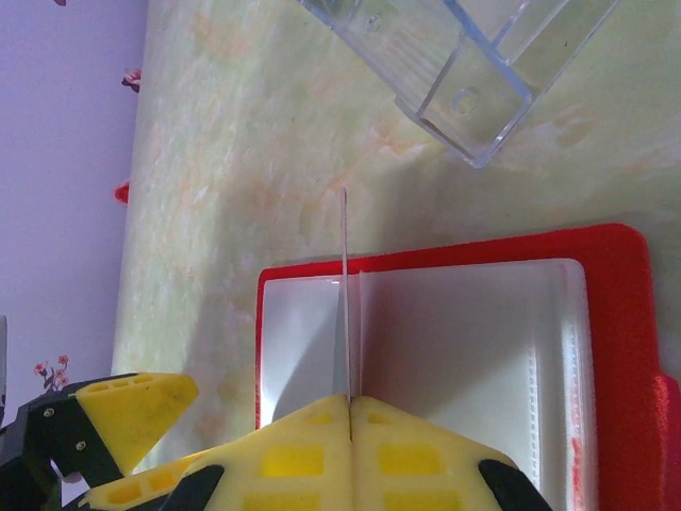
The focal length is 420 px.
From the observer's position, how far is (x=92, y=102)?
0.59 m

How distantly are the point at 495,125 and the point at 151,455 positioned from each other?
1.219 feet

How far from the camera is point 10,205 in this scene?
21.15 inches

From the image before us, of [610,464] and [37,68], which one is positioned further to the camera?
[37,68]

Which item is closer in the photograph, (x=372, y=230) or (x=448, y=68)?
(x=448, y=68)

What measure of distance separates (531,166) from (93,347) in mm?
664

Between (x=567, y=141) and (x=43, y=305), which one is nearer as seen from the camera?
(x=567, y=141)

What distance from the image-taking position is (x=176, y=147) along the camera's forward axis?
0.38m

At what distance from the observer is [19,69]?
541mm

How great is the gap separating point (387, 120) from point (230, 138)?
0.503ft

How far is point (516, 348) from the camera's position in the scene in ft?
0.32

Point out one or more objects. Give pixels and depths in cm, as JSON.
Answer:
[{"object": "open card holder", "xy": [628, 320], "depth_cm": 8.2}]

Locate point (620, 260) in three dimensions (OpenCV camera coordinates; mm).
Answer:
(57, 1, 84)

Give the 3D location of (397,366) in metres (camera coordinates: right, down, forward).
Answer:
(0.017, 0.034, 0.129)

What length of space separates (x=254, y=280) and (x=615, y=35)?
0.595ft

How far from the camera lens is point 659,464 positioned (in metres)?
0.08

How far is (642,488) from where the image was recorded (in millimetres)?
78

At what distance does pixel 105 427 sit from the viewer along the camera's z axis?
23.1 cm
